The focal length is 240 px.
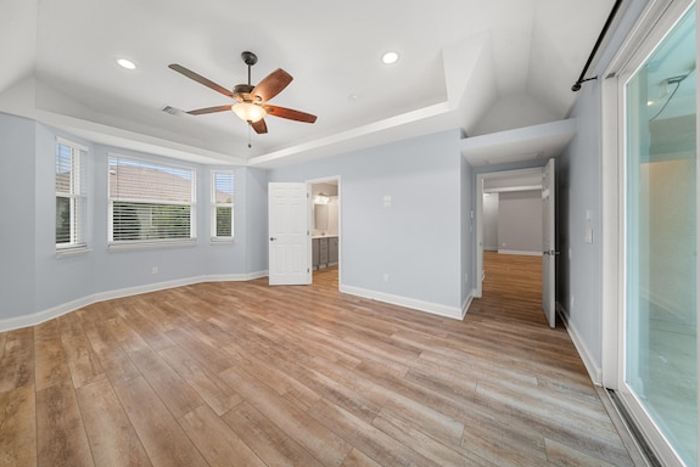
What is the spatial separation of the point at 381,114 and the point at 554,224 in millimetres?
2718

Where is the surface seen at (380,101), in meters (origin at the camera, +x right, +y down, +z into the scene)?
(0.40, -1.86, 3.40)

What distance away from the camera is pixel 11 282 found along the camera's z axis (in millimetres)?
2542

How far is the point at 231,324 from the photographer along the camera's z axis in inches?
112

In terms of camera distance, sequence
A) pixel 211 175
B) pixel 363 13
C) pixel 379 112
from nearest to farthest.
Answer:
pixel 363 13, pixel 379 112, pixel 211 175

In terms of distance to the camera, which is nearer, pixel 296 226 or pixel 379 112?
pixel 379 112

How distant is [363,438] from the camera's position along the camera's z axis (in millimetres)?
1383

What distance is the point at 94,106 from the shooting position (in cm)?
318

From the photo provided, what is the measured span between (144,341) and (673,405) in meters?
4.02

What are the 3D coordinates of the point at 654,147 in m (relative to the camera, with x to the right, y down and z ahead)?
(1.90, -0.54, 1.63)

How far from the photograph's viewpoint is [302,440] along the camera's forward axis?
4.42ft

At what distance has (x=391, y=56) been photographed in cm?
248

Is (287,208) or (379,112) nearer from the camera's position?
(379,112)

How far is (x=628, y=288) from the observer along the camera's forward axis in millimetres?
1849

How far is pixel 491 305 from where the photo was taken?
367 centimetres

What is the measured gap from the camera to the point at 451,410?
1.62 m

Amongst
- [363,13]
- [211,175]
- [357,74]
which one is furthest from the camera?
[211,175]

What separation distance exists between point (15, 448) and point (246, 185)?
4378mm

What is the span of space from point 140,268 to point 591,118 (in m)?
6.16

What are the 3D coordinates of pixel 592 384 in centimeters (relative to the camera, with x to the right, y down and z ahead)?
(179, 113, 194)

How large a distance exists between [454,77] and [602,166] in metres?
1.46

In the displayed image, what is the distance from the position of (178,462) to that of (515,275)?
20.9 feet

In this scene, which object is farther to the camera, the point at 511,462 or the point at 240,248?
the point at 240,248
